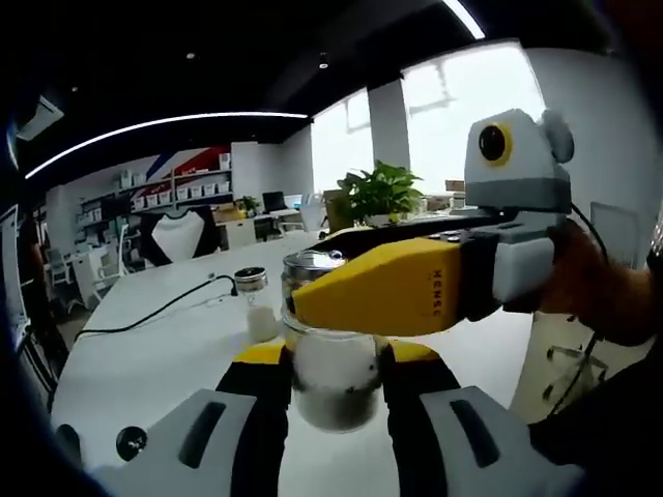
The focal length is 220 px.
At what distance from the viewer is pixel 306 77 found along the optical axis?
2525 mm

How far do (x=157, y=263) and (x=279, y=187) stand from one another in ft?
15.401

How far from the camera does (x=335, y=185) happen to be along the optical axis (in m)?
3.795

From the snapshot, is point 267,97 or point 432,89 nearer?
point 432,89

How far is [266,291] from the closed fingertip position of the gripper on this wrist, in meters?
0.241

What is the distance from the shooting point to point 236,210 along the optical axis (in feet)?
8.986

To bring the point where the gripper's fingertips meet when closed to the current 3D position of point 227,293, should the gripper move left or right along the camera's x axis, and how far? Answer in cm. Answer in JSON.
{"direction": "left", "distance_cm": 29.9}

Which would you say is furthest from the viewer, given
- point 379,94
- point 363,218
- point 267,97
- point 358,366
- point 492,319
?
point 267,97

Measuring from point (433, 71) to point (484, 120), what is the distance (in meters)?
2.869

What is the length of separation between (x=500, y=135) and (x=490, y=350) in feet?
1.020

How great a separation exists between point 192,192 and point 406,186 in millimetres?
4732

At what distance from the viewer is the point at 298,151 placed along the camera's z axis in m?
4.520

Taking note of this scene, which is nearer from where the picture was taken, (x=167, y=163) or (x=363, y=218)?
(x=363, y=218)

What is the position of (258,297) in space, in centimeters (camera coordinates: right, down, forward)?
(-12.6, 8.0, 32.0)

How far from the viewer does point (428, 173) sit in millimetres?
2344

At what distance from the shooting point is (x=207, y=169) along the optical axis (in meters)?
4.180

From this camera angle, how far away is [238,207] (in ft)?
9.612

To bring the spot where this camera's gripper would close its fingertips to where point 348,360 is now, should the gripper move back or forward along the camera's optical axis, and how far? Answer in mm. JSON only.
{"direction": "back", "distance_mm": 48}

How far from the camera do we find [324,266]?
0.067 m

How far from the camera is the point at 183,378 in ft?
0.730

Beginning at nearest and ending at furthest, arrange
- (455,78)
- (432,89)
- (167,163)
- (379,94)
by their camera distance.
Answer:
(455,78), (432,89), (379,94), (167,163)

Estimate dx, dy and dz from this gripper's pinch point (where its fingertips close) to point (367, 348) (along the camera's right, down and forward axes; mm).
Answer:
(14, -11, -46)

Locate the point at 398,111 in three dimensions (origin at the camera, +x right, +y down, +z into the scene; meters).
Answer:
(0.772, -1.747, 2.347)

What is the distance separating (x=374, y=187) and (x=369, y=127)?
8.345ft

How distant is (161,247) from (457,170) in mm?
2671

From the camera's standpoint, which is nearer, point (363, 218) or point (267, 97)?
point (363, 218)

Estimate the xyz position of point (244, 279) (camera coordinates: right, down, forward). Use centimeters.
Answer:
(-14.3, 4.9, 30.9)
